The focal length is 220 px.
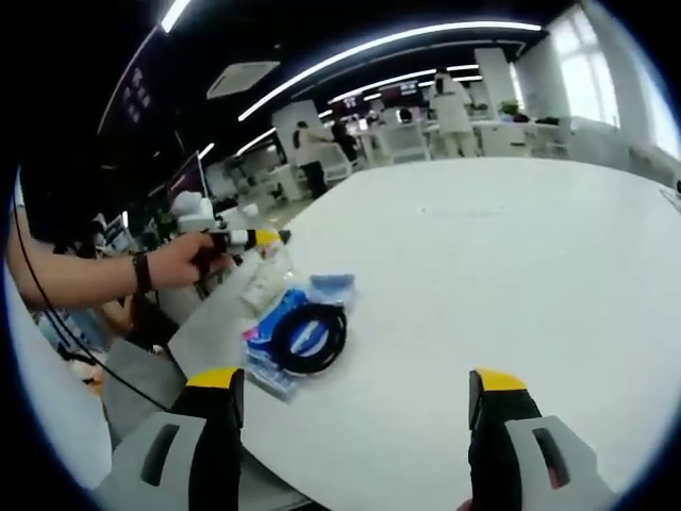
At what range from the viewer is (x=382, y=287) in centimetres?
36.2

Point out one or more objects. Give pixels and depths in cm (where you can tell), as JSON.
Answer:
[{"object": "white packet", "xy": [262, 287], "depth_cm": 43.3}, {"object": "black coiled cable", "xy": [303, 335]}]

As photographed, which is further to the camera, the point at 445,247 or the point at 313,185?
the point at 313,185

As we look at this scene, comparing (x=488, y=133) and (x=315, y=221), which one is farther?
(x=488, y=133)

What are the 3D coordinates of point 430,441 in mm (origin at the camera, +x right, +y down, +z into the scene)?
(77, 168, 156)

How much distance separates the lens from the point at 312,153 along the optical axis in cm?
294.5

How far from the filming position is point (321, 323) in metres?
0.319

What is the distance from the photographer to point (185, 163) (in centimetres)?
53.6

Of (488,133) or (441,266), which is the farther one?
(488,133)

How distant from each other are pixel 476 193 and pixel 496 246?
27.4 centimetres

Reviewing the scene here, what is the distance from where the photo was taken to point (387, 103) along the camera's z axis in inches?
108.32

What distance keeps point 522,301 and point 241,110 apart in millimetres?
5458

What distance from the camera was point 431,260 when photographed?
1.241 ft

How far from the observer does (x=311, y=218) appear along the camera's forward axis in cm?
76.8

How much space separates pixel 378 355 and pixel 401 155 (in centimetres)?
257.6

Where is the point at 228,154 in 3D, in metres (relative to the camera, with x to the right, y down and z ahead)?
(-2.808, -2.555, 4.171)

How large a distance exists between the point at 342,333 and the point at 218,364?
25.0 cm

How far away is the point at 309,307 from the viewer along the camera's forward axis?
0.329 m
